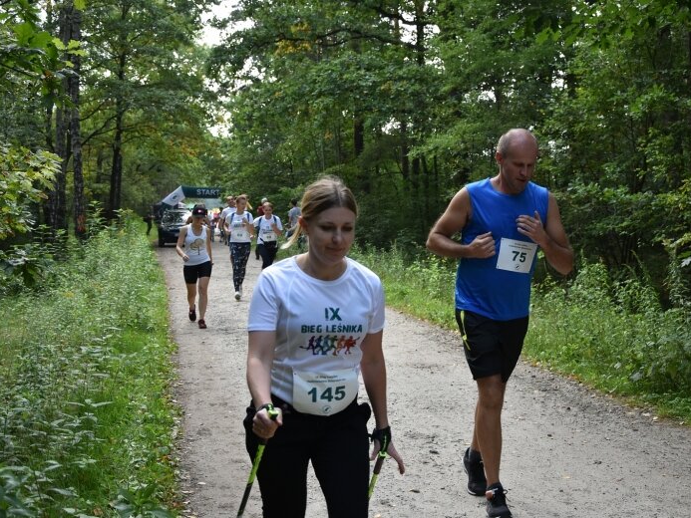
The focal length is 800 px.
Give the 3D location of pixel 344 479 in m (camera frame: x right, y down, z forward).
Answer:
(0.00, 0.87, 3.15)

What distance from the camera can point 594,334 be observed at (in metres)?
9.74

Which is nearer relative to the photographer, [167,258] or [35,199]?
[35,199]

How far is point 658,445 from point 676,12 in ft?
14.0

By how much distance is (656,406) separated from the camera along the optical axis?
7.65m

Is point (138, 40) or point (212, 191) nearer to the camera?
point (138, 40)

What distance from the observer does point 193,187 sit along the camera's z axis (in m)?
50.3

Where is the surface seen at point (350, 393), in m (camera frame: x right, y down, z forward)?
(0.02, 0.55, 3.27)

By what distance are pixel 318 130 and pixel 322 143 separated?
29.8ft

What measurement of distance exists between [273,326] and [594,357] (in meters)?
7.11

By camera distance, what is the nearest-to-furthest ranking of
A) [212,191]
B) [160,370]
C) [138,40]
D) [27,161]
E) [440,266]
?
[27,161]
[160,370]
[440,266]
[138,40]
[212,191]

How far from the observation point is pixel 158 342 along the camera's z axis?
10743 millimetres

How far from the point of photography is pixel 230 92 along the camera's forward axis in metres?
27.1

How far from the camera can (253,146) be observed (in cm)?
4053

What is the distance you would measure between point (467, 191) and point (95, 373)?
4.20 meters

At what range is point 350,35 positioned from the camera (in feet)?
87.6

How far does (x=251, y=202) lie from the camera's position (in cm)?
4041

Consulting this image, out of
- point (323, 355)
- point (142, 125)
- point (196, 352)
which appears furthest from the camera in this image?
point (142, 125)

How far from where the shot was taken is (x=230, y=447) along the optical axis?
21.5 ft

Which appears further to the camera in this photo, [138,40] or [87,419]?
[138,40]

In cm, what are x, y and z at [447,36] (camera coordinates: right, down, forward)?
(272, -597, 2142)

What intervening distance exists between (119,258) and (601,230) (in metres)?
9.86

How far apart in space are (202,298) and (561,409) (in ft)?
23.0
